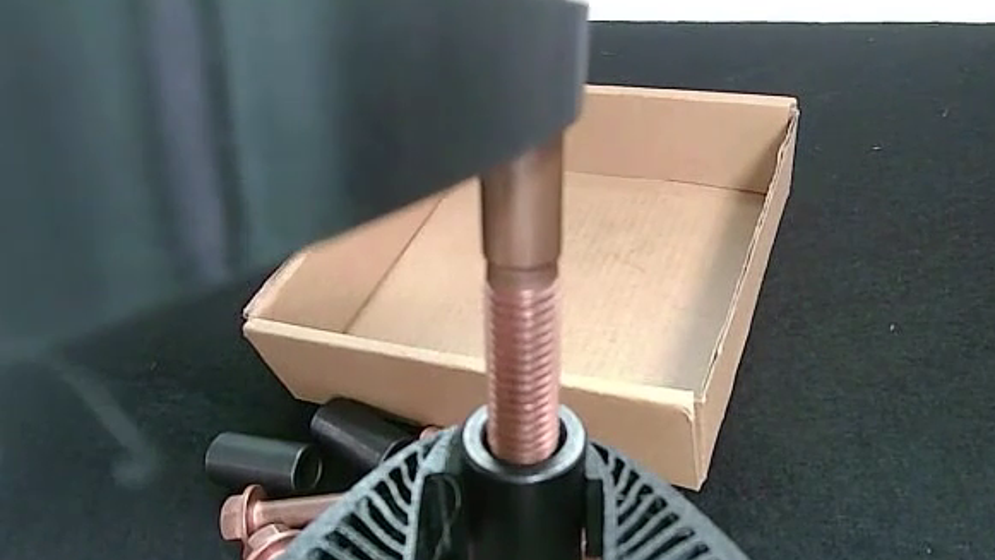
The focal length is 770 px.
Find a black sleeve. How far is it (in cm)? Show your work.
Position in the image: (519, 524)
Edges: (466, 522), (584, 522)
Size in the image = 584 - 466 = 118 px
Actual size ≈ 1.8 cm
Depth = focal length * actual size / size in the image = 770 * 1.8 / 118 = 11.7 cm
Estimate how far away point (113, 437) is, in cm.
29.9
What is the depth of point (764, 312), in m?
0.288
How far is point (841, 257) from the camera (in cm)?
30.2
